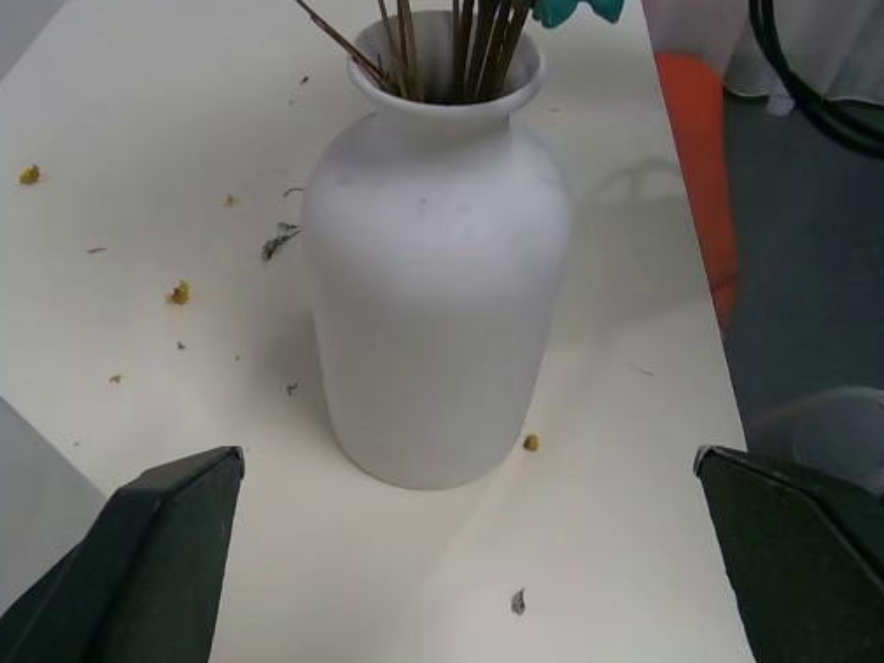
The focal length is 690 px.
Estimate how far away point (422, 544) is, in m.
0.228
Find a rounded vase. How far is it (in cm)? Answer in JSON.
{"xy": [436, 261], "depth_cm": 16.4}
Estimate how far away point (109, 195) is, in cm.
33.2
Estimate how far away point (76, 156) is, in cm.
34.9
